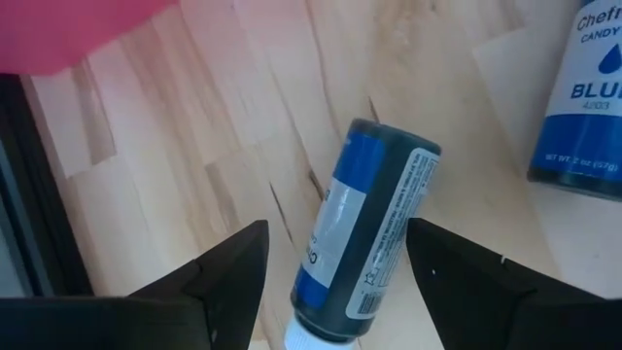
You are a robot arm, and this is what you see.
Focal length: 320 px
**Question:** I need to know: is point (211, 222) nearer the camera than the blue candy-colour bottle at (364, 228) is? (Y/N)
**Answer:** N.

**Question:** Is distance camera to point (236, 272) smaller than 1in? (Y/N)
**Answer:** N.

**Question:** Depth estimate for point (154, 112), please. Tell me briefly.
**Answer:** The camera sees point (154, 112) at a depth of 6.6in.

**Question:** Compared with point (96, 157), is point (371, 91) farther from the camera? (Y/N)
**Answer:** N.

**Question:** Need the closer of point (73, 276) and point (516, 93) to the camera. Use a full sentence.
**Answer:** When point (73, 276) and point (516, 93) are compared by distance to the camera, the closer is point (516, 93).

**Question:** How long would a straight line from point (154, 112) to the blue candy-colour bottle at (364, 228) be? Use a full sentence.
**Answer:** Taking depth into account, point (154, 112) and the blue candy-colour bottle at (364, 228) are 5.1in apart.

